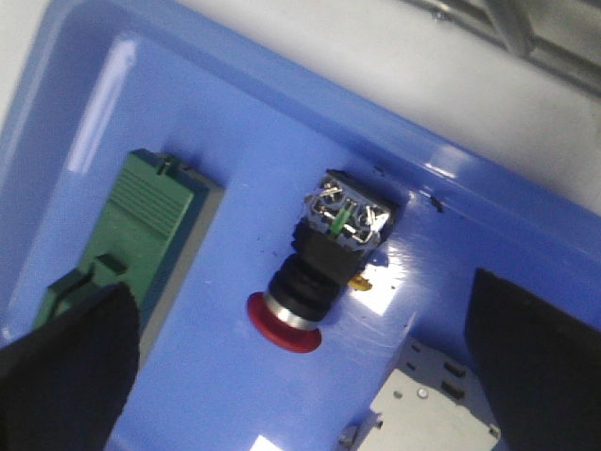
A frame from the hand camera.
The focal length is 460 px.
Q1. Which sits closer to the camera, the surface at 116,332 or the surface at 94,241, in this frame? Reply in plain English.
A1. In this photo, of the surface at 116,332 and the surface at 94,241, the one closer to the camera is the surface at 116,332.

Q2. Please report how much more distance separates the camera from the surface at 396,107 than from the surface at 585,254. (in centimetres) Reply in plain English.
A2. Seen from the camera, the surface at 396,107 lies further off than the surface at 585,254 by about 4.4 cm.

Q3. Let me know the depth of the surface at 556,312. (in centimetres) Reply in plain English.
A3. The surface at 556,312 has a depth from the camera of 8.0 cm.

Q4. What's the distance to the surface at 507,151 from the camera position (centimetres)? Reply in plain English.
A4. The distance between the lens and the surface at 507,151 is 19.6 cm.

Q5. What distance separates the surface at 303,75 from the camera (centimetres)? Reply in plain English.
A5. As far as I can tell, the surface at 303,75 is 19.2 cm from the camera.

